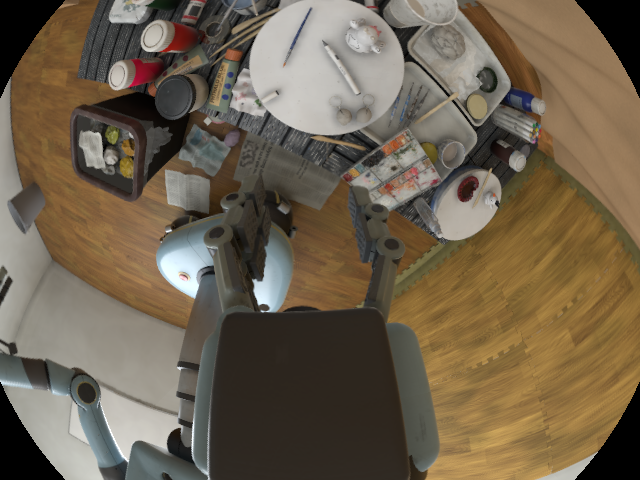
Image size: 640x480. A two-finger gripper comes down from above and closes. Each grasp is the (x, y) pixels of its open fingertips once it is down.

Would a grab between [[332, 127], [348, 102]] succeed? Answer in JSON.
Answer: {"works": true}

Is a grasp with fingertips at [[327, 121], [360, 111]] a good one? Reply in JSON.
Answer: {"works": false, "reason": "blocked"}

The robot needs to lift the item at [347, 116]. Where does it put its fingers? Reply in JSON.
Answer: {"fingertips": [[334, 131], [351, 101]]}

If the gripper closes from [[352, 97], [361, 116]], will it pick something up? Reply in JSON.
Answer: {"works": false, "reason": "finger_hits_object"}

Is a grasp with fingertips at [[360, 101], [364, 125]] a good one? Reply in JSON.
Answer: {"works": true}

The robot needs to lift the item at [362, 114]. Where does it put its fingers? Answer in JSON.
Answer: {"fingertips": [[355, 104], [370, 123]]}

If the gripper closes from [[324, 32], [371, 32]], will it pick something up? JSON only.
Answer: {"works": false, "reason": "finger_hits_object"}

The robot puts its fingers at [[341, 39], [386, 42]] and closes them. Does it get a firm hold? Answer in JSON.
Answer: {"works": true}

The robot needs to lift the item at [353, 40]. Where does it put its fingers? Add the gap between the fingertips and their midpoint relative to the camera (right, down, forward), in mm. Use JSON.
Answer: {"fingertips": [[344, 19], [380, 57]], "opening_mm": 90, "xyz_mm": [70, -326, 224]}

